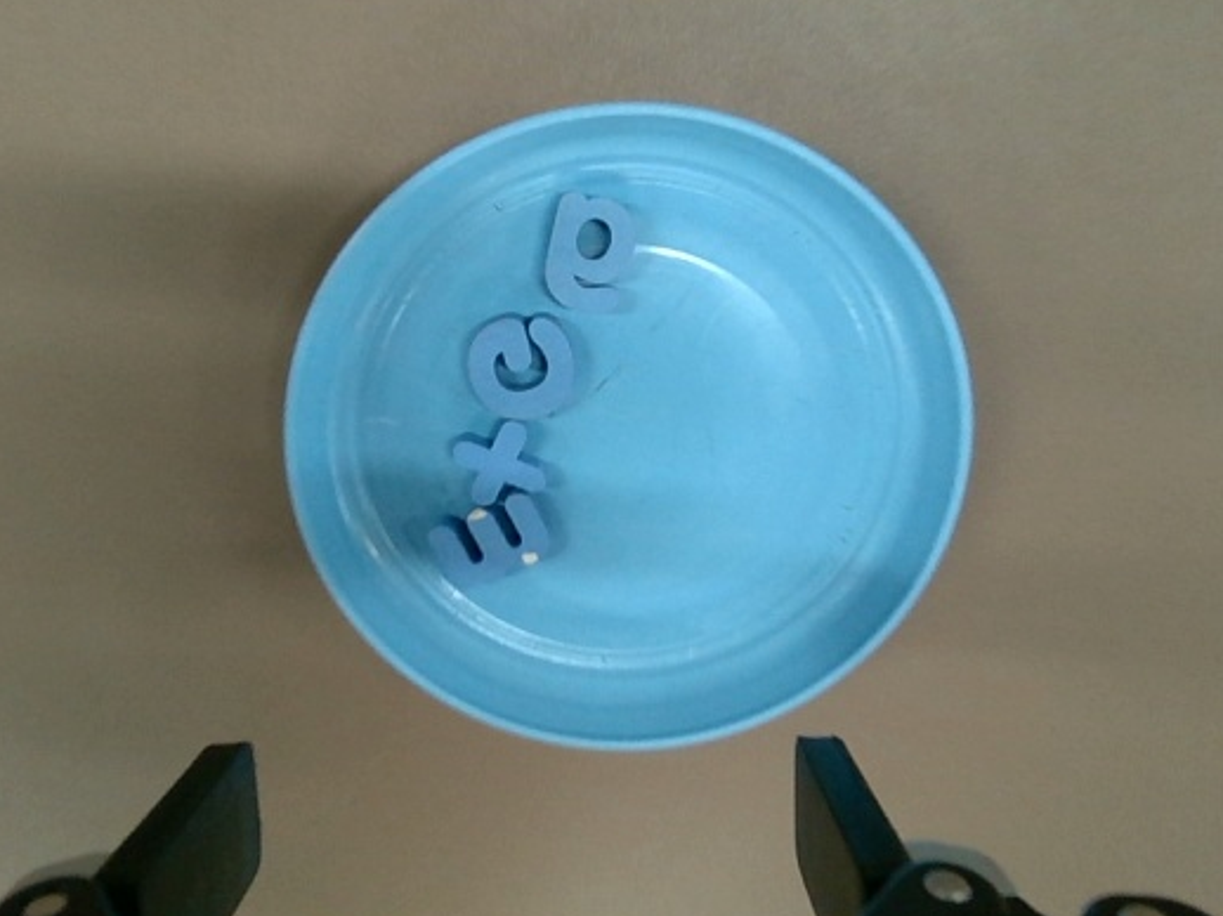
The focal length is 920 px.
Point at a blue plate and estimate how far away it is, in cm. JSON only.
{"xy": [865, 303], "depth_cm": 26.5}
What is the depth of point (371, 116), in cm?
25.6
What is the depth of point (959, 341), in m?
0.25
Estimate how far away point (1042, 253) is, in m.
0.27
